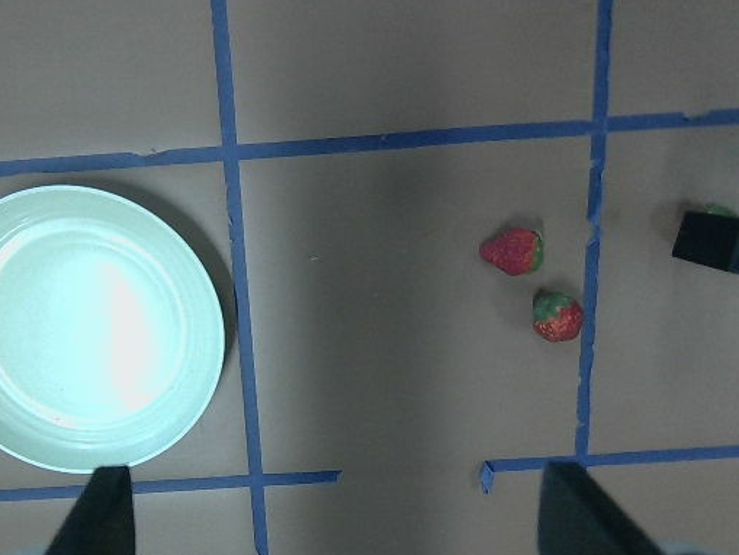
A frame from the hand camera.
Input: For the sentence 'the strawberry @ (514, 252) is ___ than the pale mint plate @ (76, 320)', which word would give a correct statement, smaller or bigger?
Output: smaller
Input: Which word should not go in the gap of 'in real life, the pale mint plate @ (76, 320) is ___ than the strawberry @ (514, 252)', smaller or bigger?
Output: smaller
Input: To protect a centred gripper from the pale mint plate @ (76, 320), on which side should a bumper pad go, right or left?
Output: left
